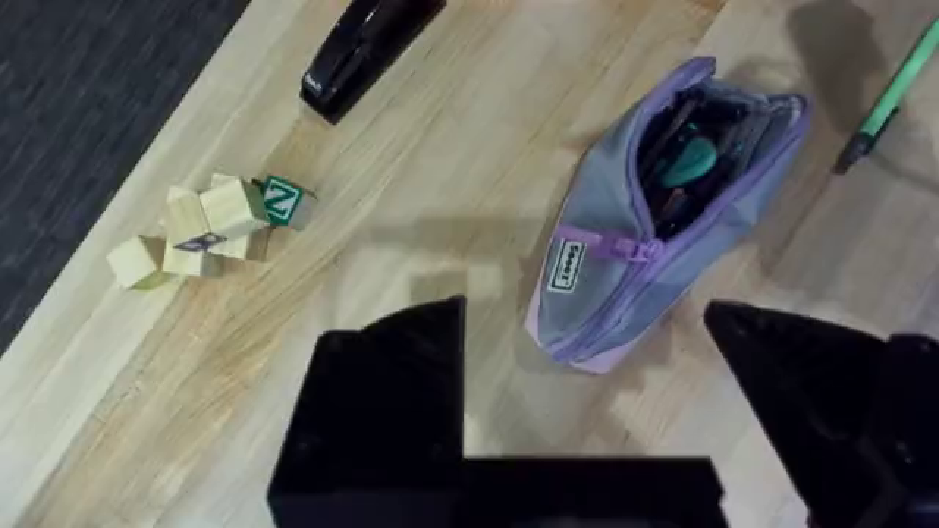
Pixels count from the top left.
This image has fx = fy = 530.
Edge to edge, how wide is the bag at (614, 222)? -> Side to side, the width of the bag at (614, 222) is about 10.3 centimeters.
